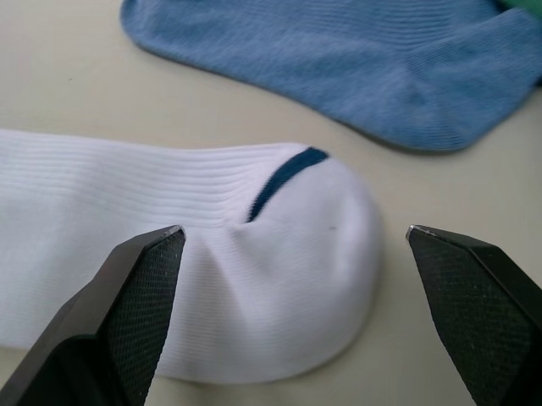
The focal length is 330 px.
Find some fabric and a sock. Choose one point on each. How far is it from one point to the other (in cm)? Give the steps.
Fabric: at (418, 74), depth ≈ 13.9 cm
Sock: at (279, 222), depth ≈ 10.2 cm
Offset in the image plane ≈ 8.5 cm
Depth offset = 13.9 - 10.2 = 3.7 cm
Straight-line distance = √(offset in the image plane² + depth offset²) = √(8.5² + 3.7²) = 9.3 cm
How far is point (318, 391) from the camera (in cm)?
9.2
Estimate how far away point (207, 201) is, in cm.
12.5
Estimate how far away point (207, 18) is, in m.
0.18
